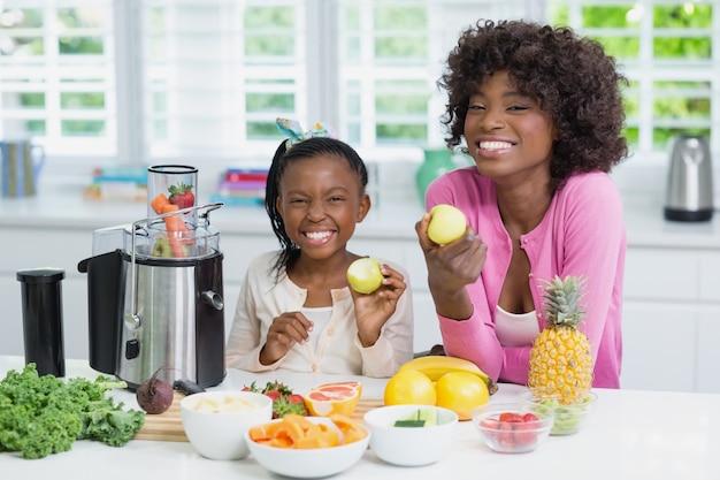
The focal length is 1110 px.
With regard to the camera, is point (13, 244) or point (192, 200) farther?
point (13, 244)

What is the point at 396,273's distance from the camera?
2057 mm

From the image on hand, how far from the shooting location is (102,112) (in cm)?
396

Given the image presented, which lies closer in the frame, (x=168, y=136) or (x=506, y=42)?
(x=506, y=42)

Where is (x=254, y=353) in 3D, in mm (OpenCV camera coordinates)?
(-211, 228, 2230)

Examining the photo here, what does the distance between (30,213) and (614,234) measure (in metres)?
2.10

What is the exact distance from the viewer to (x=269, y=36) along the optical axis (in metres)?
3.87

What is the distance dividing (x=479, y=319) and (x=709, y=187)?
167cm

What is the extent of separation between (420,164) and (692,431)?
2.19m

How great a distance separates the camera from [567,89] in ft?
7.04

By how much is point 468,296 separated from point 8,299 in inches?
81.7

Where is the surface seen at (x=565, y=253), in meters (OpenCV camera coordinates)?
(0.39, 0.03, 2.14)

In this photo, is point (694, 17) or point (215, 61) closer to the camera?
point (215, 61)

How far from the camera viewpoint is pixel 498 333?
2.23 m

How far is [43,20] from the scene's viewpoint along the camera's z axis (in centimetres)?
402

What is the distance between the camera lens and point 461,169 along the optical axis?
2346 mm

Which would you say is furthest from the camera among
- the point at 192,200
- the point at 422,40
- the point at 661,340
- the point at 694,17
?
the point at 694,17

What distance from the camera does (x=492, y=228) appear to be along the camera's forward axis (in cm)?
224

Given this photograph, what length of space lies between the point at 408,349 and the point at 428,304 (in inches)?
42.7

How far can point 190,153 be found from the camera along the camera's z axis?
155 inches

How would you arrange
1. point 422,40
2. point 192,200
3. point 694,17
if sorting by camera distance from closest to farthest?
1. point 192,200
2. point 422,40
3. point 694,17

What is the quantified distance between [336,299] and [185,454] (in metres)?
0.73

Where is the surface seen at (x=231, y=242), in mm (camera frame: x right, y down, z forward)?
(-396, 7, 3436)
